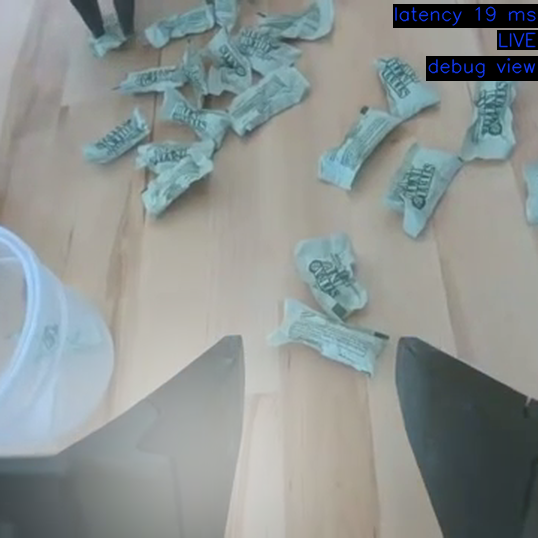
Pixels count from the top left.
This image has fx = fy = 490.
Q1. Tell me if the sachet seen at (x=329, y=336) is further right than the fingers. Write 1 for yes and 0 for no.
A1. 1

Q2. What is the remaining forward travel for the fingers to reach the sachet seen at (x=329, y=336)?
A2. 11.7 cm along the approach axis.

